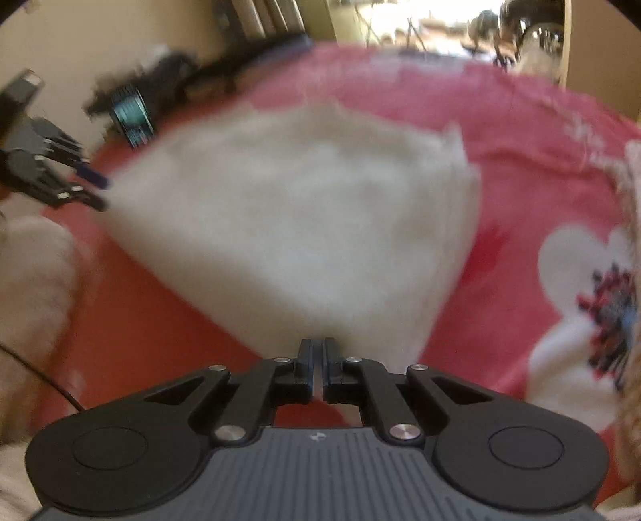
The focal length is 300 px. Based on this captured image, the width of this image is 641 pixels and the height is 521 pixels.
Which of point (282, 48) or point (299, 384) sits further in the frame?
point (282, 48)

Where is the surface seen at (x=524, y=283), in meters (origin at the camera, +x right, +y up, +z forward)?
(0.159, -0.004, 0.194)

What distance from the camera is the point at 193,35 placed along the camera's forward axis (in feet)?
4.037

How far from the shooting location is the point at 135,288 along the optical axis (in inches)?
11.10

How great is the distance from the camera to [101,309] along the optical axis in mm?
280

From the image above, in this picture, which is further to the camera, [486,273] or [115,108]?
[115,108]

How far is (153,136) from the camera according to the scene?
20.64 inches

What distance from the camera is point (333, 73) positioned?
463mm

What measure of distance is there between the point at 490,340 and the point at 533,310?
46mm

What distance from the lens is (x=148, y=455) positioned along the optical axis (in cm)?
4.7

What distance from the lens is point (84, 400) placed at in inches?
8.71

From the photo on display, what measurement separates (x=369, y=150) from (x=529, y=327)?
21.1cm

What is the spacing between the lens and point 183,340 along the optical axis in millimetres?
234

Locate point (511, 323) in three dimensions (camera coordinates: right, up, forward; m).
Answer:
(0.137, -0.033, 0.181)

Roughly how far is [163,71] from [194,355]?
0.688 m

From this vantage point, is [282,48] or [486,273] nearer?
[486,273]

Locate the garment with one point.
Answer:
(301,225)

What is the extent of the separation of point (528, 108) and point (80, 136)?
1.196 metres
